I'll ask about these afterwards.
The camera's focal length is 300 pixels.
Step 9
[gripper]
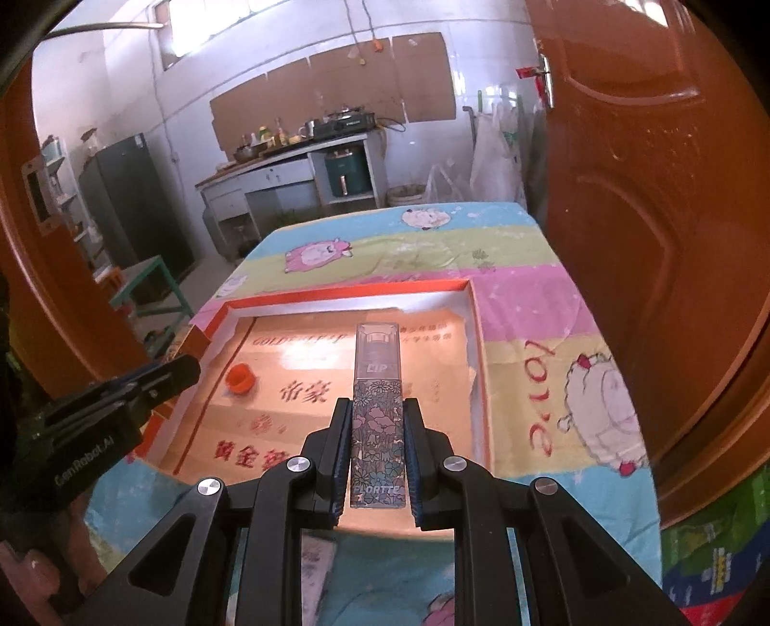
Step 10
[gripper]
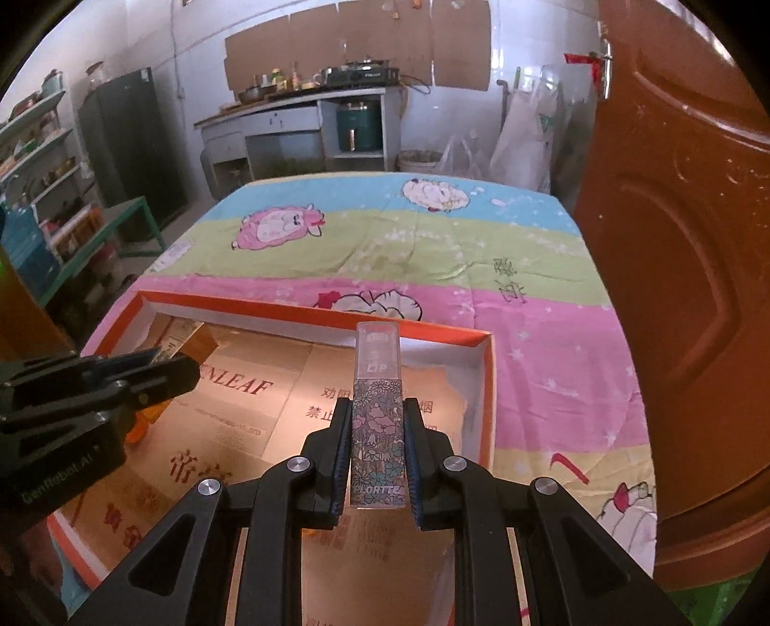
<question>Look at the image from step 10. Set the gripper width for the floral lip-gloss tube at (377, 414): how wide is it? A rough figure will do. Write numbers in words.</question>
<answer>Two centimetres.</answer>
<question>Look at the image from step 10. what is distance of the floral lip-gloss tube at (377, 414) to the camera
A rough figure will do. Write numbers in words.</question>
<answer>Eleven centimetres.</answer>
